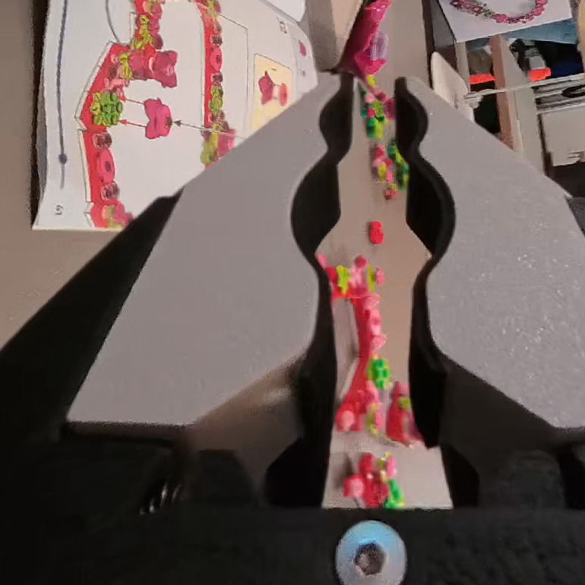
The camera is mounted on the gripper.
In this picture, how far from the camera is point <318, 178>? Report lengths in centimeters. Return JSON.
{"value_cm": 10.1}
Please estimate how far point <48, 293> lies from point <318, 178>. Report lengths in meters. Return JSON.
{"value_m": 0.122}
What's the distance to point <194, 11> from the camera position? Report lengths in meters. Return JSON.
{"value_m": 0.241}
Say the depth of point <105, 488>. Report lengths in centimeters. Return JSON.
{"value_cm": 6.9}
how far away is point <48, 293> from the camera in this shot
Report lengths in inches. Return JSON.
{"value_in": 7.7}
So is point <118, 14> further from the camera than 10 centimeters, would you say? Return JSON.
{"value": true}
